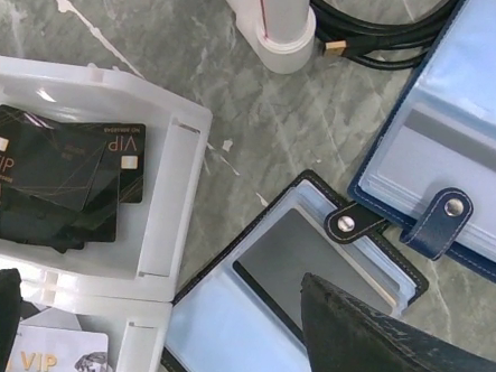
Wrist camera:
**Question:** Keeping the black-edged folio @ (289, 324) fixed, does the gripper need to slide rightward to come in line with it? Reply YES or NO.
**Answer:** YES

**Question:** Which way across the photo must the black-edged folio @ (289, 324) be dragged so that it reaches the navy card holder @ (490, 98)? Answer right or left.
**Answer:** Right

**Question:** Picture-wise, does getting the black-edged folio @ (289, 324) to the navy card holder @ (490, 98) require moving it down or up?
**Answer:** Up

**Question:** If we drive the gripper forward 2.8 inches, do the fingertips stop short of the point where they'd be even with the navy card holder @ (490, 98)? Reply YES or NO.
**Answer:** YES

